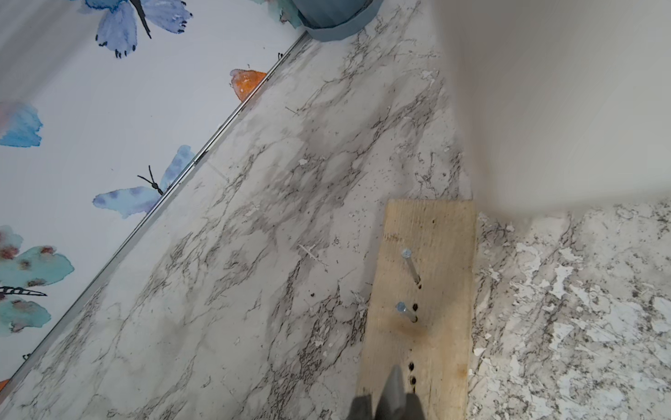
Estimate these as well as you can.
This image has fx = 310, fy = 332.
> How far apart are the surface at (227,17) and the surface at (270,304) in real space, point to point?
14.7 inches
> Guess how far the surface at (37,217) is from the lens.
16.8 inches
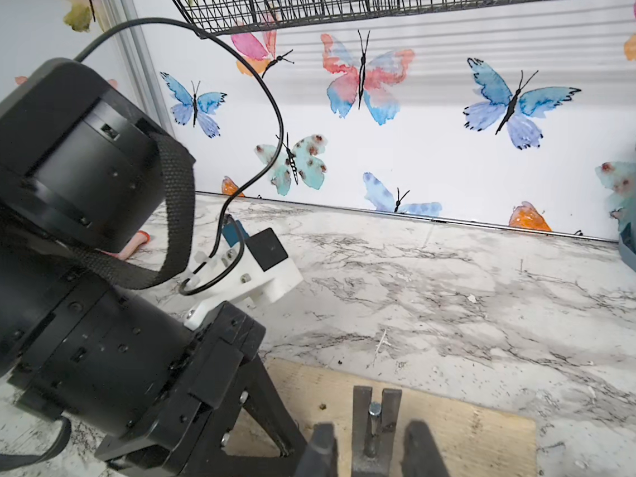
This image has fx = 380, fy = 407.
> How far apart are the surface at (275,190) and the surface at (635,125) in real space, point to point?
21.8 inches
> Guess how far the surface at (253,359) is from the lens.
8.4 inches
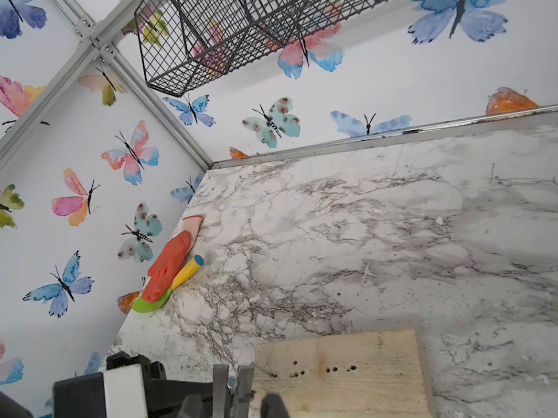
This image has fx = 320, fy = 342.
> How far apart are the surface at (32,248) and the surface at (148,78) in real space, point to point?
17.6 inches
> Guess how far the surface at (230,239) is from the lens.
26.2 inches
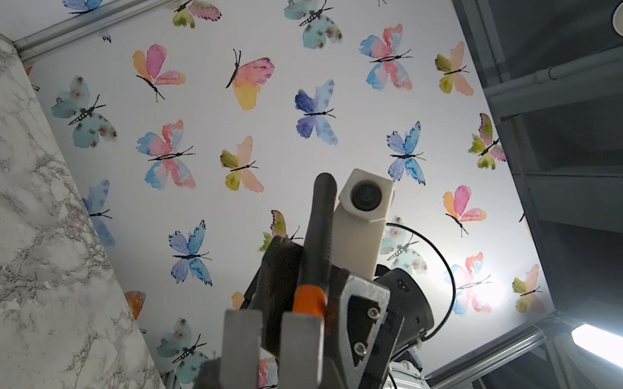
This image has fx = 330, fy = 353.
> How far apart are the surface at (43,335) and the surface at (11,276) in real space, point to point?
3.1 inches
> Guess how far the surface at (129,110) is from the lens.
25.5 inches
